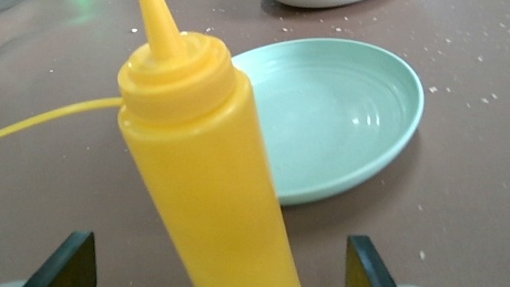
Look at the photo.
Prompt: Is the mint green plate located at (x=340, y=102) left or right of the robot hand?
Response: right

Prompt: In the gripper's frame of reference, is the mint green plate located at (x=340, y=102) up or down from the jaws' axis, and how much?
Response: up by 1.0 inches

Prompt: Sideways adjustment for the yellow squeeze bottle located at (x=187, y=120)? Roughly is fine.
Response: left by 1 centimeter

